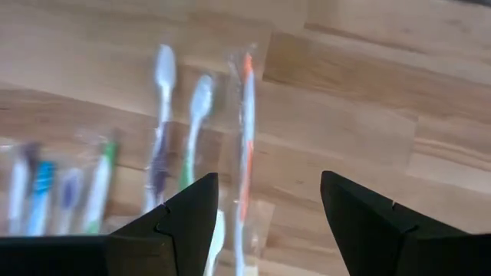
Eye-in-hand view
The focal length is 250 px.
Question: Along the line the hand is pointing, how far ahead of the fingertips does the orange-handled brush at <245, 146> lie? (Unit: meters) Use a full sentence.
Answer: Along where the gripper points, the separation between its tips and the orange-handled brush at <245, 146> is 0.075 meters.

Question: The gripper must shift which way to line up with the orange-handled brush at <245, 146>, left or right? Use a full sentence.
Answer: To grasp the orange-handled brush at <245, 146>, the jaws have to slide left.

